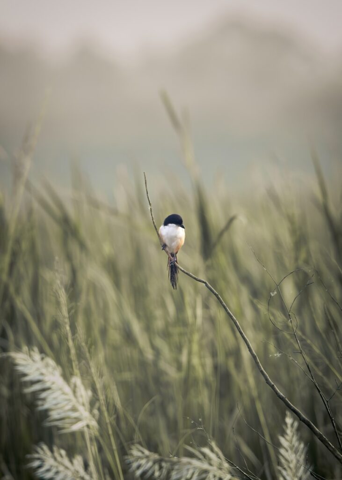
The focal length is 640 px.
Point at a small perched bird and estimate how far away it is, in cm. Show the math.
Position in the image: (172, 243)
Endpoints: (173, 213), (173, 288)
Apparent span = 288 - 213 = 75 px
True span ≈ 21.5 cm
Distance = focal length · true span / apparent span = 640 · 21.5 / 75 = 183.5 cm
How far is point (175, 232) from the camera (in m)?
1.842
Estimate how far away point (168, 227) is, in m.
1.856
